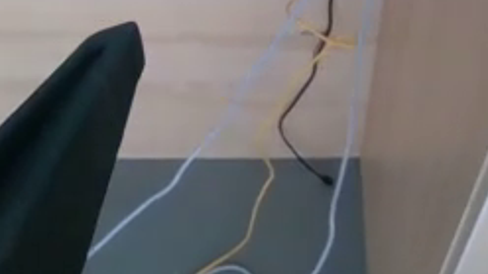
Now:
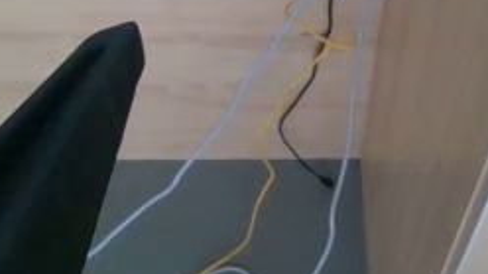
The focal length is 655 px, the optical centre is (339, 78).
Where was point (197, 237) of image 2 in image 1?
[197, 235]
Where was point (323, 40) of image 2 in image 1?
[324, 38]
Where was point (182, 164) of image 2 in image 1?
[181, 163]
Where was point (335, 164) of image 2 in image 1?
[335, 163]
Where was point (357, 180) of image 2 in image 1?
[356, 178]
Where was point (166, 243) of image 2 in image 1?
[166, 241]
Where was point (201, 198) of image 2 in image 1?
[201, 196]
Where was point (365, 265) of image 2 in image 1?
[364, 263]
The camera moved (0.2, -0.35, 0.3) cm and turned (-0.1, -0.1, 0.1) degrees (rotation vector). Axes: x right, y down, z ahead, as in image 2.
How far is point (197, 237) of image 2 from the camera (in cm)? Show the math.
In image 1: (197, 235)
Lens distortion: small
With the camera's turn undone = (197, 235) rotated by (0.1, 0.1, -0.1) degrees = (199, 234)
Shift in y = 234 - 237 = -3 px, too small to triangulate
Depth by eye: about 107.5 cm
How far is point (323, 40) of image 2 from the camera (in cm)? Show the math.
In image 1: (324, 38)
Lens distortion: small
With the camera's turn undone = (324, 38) rotated by (0.1, 0.1, -0.1) degrees = (325, 37)
Shift in y = 37 - 40 = -3 px, too small to triangulate
Depth by eye: about 95.3 cm
